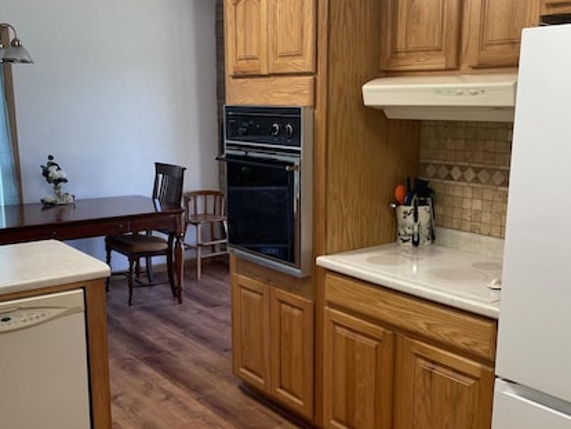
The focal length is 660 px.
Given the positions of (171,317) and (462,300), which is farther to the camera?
(171,317)

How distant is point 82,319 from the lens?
8.04 ft

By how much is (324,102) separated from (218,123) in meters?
3.65

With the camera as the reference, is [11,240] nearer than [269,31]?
No

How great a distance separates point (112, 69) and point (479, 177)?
3770mm

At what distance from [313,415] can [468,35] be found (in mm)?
1732

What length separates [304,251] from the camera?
284 cm

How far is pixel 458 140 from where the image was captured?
2.88 metres

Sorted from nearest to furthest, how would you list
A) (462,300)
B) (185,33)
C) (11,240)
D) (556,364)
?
1. (556,364)
2. (462,300)
3. (11,240)
4. (185,33)

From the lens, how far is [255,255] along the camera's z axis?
311 centimetres

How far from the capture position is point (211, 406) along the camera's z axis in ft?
10.9

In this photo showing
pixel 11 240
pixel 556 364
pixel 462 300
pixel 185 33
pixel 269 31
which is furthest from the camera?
pixel 185 33

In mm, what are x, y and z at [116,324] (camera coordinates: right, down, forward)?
(-1199, 783, 4631)

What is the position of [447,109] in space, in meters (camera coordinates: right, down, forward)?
(0.64, -0.41, 2.65)

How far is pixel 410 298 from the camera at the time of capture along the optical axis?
7.87 feet

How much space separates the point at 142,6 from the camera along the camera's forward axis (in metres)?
5.72

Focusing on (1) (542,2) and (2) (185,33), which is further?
(2) (185,33)

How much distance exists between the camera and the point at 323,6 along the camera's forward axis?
2658 mm

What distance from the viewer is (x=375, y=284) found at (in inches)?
99.9

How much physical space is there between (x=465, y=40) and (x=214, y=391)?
7.10 feet

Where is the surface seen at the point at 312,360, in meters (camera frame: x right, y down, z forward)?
(0.12, 0.65, 2.93)

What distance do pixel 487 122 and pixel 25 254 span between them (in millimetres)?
1967

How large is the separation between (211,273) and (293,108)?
3.42 m
